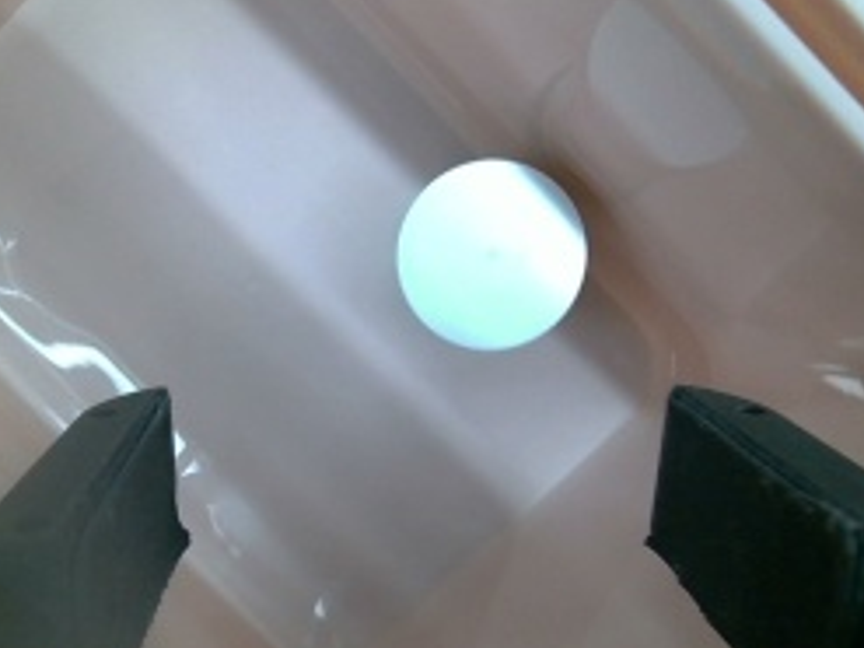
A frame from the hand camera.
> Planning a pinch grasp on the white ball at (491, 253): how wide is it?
3.9 centimeters
